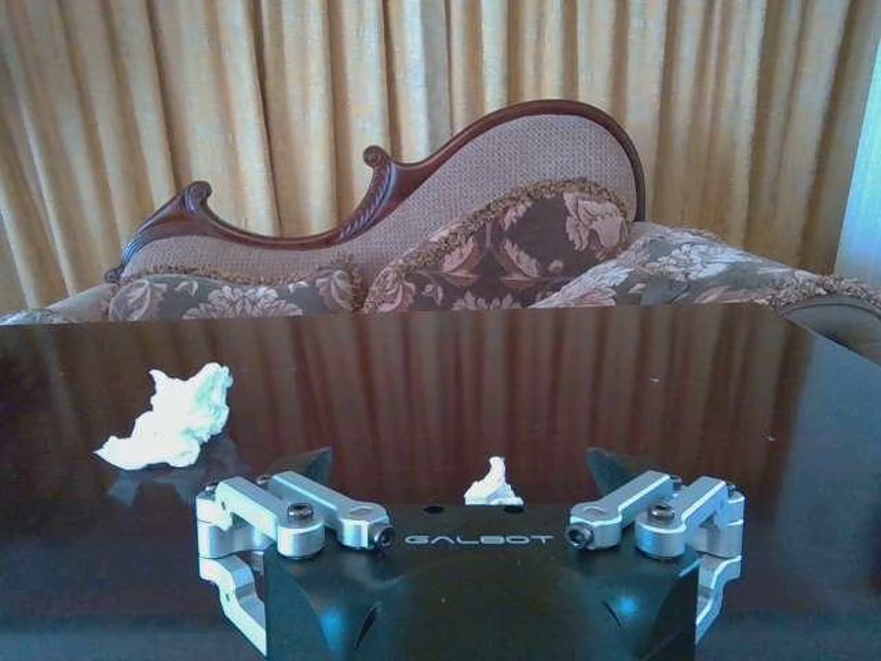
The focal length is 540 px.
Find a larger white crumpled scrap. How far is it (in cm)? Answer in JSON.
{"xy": [172, 417], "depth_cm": 30.1}
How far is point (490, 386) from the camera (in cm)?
36.9
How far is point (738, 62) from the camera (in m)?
2.00
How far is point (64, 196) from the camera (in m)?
2.17
